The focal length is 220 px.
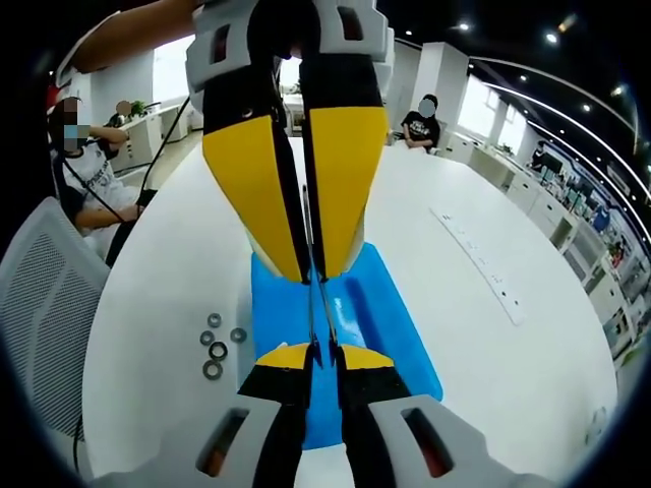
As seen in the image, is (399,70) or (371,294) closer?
(371,294)

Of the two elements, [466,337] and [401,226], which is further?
[401,226]

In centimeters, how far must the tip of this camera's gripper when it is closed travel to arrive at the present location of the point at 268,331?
7.6

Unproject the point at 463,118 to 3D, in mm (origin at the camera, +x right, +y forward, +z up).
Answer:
(2781, 3160, 2680)

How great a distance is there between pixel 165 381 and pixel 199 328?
0.069 meters

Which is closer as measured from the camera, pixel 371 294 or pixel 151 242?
pixel 371 294

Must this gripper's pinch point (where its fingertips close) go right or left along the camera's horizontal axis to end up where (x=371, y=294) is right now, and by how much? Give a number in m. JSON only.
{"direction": "right", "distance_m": 0.041}

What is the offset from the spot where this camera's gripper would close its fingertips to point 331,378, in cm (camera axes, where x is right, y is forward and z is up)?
(-0.1, 3.6, -5.0)

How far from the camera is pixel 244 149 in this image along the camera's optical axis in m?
0.050

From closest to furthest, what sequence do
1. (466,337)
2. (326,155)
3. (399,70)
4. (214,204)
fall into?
(326,155)
(466,337)
(214,204)
(399,70)

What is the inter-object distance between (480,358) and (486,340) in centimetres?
3.1

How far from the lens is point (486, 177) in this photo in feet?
7.297

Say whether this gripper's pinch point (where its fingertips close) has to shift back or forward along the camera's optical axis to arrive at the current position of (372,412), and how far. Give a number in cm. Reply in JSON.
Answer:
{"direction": "back", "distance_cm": 7.2}

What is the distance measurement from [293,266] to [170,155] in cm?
366.5

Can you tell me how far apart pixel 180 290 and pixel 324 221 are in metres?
0.227

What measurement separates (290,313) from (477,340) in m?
0.227

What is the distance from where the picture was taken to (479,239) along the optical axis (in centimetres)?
36.3

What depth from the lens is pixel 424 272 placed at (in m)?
0.275

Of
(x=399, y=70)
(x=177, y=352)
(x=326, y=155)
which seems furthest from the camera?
(x=399, y=70)

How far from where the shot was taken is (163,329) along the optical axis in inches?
6.34

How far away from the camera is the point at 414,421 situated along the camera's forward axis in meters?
0.049

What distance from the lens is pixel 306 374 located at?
7.7 centimetres

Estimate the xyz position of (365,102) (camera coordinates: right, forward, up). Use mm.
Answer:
(10, 48, 40)

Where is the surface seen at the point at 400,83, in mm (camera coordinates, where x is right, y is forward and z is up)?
(1426, 3138, 3252)

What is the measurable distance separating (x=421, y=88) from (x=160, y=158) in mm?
4654

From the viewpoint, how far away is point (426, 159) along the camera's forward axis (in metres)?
0.730

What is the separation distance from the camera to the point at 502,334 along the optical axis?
8.06 inches
